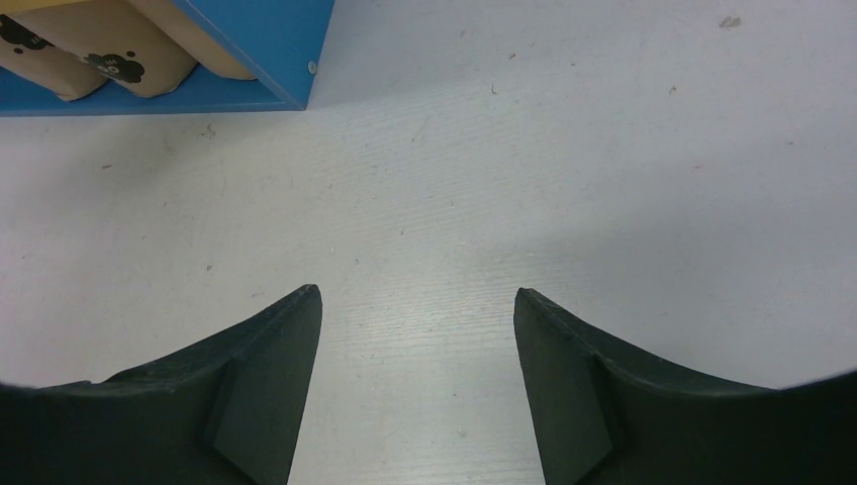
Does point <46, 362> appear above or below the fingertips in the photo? below
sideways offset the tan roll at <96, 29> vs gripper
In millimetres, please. 247 mm to the left
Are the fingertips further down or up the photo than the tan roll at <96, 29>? down
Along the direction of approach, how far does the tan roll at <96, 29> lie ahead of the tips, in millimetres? ~255 mm
